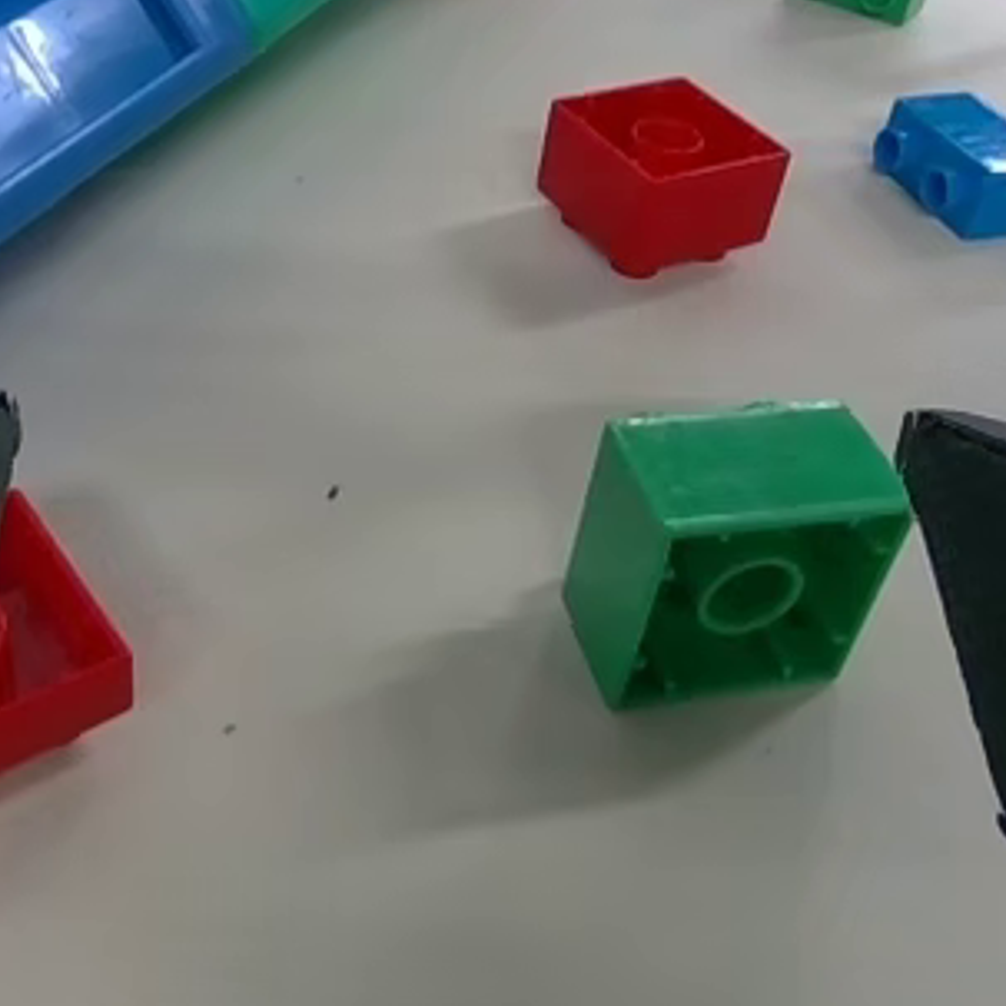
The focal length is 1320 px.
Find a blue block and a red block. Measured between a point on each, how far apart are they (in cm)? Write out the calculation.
Blue block: pixel (951, 151), depth ≈ 25.8 cm
Red block: pixel (655, 174), depth ≈ 23.6 cm
Offset across the image ≈ 6.4 cm
Depth offset = 25.8 - 23.6 = 2.2 cm
Total distance = sqrt(offset across the image^2 + depth offset^2) = sqrt(6.4^2 + 2.2^2) = 6.8 cm
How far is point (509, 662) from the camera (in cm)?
16.6
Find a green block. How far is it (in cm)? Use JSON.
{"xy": [745, 532], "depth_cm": 14.5}
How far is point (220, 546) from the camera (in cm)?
17.8
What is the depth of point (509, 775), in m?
0.153
